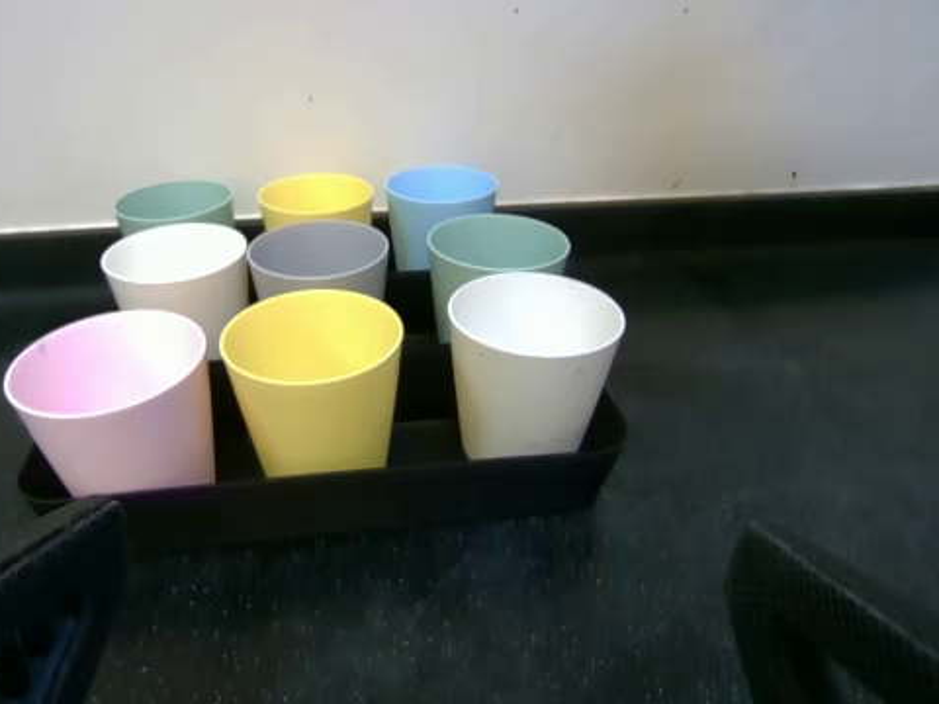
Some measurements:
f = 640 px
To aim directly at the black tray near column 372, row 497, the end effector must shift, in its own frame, down.
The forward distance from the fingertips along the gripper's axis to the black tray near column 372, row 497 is 14.0 cm.
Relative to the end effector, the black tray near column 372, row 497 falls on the left.
